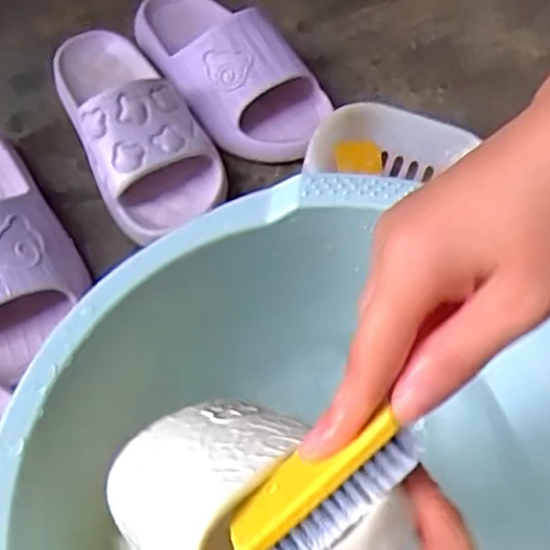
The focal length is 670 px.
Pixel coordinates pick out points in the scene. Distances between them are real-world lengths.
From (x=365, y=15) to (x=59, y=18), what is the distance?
1.074ft

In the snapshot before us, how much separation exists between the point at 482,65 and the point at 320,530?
0.584m

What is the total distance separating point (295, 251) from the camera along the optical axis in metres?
0.430

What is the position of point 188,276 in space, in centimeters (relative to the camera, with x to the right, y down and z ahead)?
(-5.3, 0.1, 41.1)

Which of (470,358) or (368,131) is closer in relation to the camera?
(470,358)

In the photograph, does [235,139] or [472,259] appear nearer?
[472,259]

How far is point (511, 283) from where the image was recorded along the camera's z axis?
21.5 cm

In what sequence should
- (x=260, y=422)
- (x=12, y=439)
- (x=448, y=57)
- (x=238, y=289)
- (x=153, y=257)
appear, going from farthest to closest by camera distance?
(x=448, y=57), (x=238, y=289), (x=153, y=257), (x=12, y=439), (x=260, y=422)

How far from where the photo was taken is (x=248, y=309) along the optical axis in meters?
0.454

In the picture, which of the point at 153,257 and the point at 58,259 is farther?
the point at 58,259

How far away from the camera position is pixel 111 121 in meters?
0.554

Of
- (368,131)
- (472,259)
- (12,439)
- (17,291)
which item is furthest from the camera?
(368,131)

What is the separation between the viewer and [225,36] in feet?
1.995

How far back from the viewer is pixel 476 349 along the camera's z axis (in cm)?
22.9

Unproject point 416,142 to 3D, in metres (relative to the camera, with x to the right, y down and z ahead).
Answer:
(0.123, -0.115, 0.581)

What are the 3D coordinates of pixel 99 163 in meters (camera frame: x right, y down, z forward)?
(-0.146, -0.093, 0.562)

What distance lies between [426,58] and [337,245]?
34.5cm

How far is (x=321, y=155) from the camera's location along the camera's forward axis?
1.915ft

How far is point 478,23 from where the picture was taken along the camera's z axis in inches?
28.53

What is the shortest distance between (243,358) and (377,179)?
0.533 ft

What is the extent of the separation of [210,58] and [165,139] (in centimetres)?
10.2

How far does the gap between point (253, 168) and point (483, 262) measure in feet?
1.390

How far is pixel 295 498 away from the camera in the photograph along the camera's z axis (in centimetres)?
24.6
